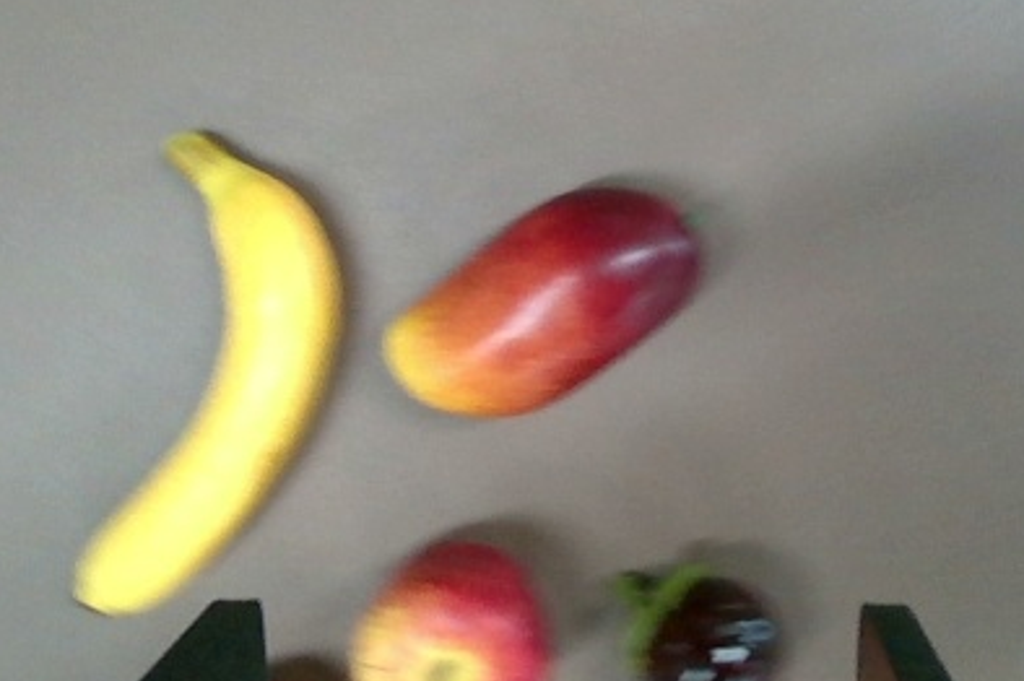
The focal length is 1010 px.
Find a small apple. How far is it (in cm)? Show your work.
Location: (450, 648)
Edges: (352, 647), (549, 647)
Size in the image = 549 - 352 = 197 px
Physical size ≈ 7.2 cm
Depth = focal length · physical size / size in the image = 1010 · 7.2 / 197 = 36.9 cm
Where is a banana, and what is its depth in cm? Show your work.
Location: (204, 492)
Edges: (179, 589), (266, 174)
Size in the image = √((266 - 179)² + (589 - 174)²) = 424 px
Physical size ≈ 16.8 cm
Depth = focal length · physical size / size in the image = 1010 · 16.8 / 424 = 40.0 cm
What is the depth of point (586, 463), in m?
0.417
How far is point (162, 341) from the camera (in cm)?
40.8
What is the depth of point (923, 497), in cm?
42.2
